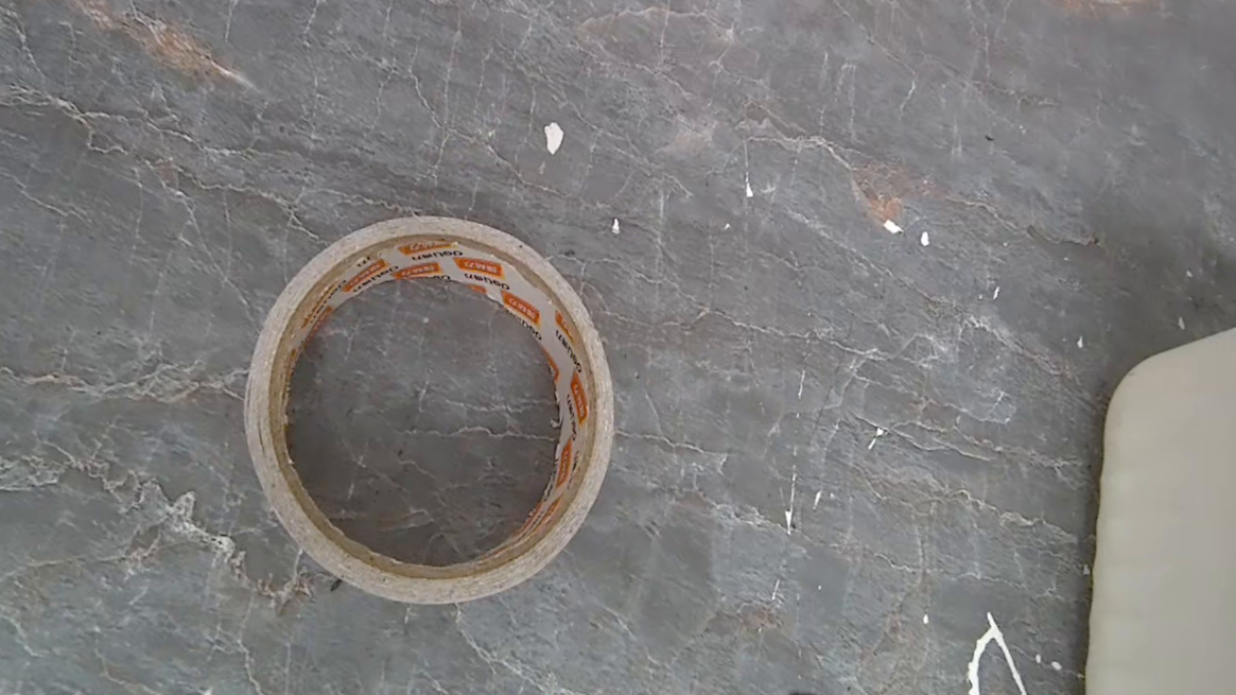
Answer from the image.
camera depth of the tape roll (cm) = 19.3
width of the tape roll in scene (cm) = 9.0
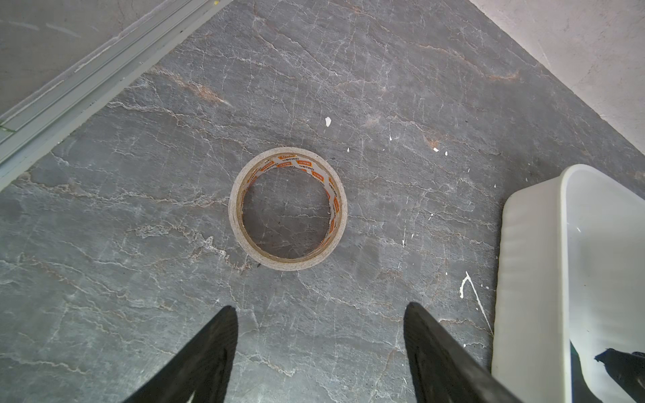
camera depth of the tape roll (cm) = 18.9
